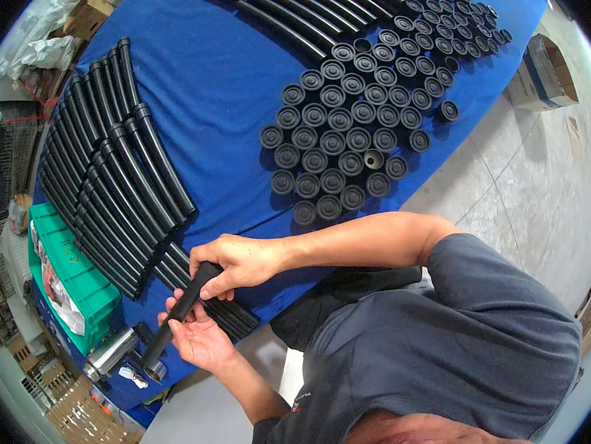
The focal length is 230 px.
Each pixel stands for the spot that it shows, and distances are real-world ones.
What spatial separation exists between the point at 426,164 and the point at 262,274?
0.993ft

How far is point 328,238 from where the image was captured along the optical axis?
0.295 m

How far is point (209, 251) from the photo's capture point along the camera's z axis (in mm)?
270

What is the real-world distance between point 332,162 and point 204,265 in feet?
0.733

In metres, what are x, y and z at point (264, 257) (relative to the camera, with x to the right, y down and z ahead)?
(-0.038, 0.043, 0.278)

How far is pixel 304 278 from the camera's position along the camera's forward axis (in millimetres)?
381

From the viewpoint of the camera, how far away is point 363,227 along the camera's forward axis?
11.60 inches

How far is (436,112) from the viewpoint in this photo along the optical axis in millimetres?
283

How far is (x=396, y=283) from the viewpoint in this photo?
1.360 ft

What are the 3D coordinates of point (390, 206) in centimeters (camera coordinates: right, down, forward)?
(14.9, -2.5, 33.3)

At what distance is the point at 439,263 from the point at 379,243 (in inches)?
3.39

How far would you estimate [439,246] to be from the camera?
240 mm

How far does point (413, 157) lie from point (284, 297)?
323 mm

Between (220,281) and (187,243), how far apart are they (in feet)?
0.508

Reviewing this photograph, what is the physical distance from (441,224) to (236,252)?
270 millimetres

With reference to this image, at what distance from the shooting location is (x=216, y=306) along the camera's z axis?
382mm

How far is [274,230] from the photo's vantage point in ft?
1.199

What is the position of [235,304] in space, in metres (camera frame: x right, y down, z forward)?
(-0.107, 0.148, 0.379)
